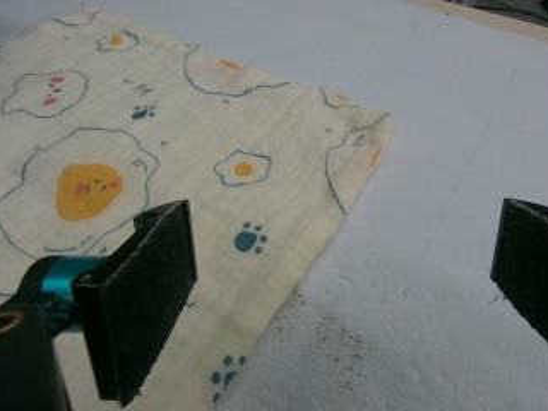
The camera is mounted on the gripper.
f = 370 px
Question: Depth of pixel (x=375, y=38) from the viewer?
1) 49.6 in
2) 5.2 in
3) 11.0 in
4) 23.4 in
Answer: 3)

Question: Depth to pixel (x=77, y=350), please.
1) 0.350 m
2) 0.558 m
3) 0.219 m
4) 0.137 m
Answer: 4)

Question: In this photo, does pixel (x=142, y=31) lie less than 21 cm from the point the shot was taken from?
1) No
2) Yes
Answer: 1)

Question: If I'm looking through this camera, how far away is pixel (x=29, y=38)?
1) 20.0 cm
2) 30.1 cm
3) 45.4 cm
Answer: 2)

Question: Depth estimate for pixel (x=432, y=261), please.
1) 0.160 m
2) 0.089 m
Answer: 1)

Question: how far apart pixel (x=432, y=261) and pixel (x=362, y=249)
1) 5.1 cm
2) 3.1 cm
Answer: 2)

